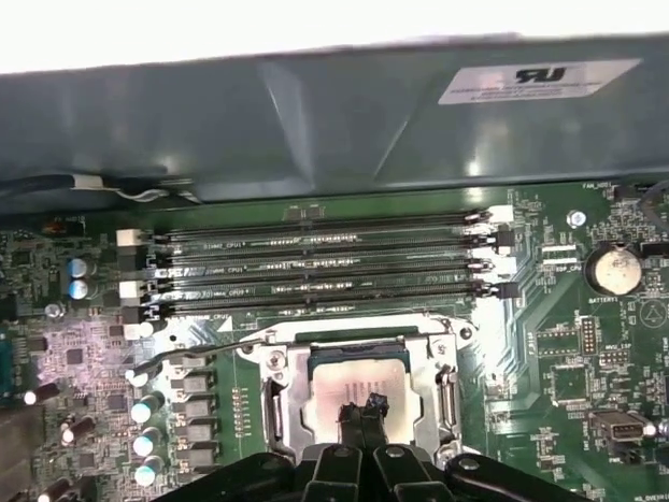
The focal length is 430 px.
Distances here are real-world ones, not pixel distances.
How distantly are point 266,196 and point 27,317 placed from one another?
4.64 inches

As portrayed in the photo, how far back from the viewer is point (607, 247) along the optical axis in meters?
0.18

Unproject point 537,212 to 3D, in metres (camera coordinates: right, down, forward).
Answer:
(0.090, -0.017, 0.188)

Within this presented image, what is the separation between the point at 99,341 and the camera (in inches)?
7.26

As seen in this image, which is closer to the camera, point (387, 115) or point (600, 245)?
point (387, 115)

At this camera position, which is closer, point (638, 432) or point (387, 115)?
point (387, 115)

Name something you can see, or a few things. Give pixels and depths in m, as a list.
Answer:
- cpu (341, 383): 0.177 m
- motherboard (594, 348): 0.188 m

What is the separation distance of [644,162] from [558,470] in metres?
0.14

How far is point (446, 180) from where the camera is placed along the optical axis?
0.560 feet

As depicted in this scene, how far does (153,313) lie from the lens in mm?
171

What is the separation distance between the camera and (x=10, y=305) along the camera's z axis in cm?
18.2

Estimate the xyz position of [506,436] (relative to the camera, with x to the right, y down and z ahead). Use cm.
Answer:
(7.6, 8.2, 18.6)

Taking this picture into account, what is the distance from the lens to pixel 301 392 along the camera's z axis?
0.18 metres

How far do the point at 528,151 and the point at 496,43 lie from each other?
77 millimetres

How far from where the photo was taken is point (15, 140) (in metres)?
0.10

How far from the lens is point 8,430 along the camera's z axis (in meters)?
0.16

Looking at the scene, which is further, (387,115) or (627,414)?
(627,414)

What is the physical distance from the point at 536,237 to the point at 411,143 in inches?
4.04
